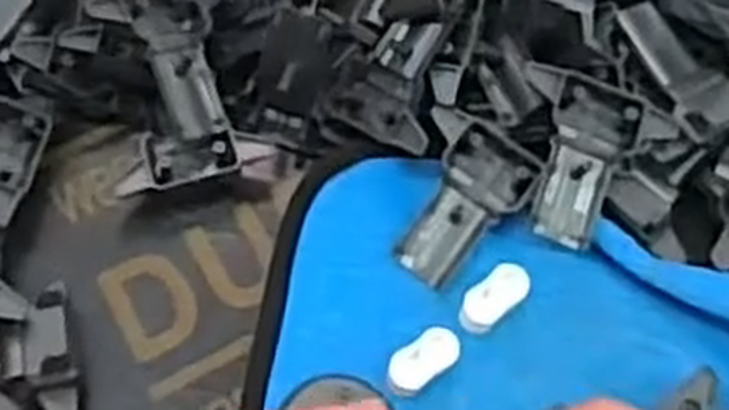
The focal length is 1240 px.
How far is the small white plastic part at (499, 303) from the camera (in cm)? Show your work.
Endpoints: (461, 325), (526, 270)
Actual size ≈ 3.0 cm
Size in the image = √((526 - 461)² + (325 - 270)²) = 85 px
Distance = focal length · actual size / size in the image = 1240 · 3.0 / 85 = 43.8 cm
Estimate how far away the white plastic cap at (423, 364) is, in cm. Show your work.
Endpoints: (389, 385), (457, 335)
Actual size ≈ 2.9 cm
Size in the image = √((457 - 389)² + (385 - 335)²) = 84 px
Distance = focal length · actual size / size in the image = 1240 · 2.9 / 84 = 42.8 cm
